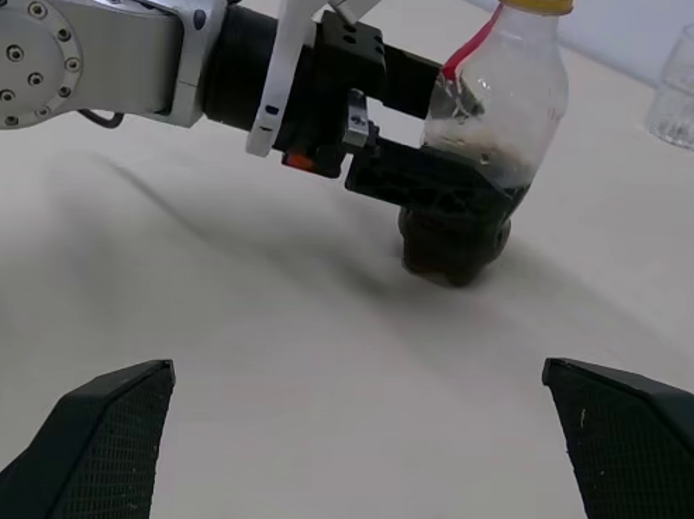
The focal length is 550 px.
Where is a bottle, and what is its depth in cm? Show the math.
Location: (500, 92)
Endpoints: (430, 101), (545, 152)
Apparent span = sqrt((545 - 430)^2 + (152 - 101)^2) = 126 px
Real span ≈ 5.9 cm
Distance = focal length * real span / apparent span = 550 * 5.9 / 126 = 25.8 cm
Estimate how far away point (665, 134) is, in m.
0.498
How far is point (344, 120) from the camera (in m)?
0.244
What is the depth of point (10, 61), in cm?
21.3
